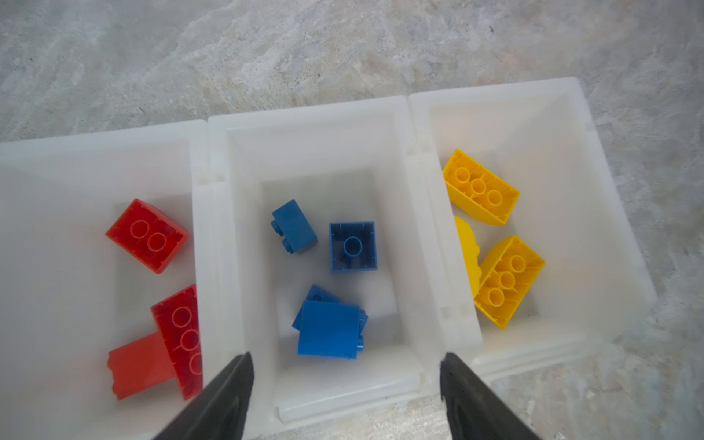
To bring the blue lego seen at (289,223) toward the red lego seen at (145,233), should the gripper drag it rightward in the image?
no
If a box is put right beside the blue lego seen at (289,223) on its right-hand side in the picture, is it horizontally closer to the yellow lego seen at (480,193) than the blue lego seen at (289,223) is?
yes
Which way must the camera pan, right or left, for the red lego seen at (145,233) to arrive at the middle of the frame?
left
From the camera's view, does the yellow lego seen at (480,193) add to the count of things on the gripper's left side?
no
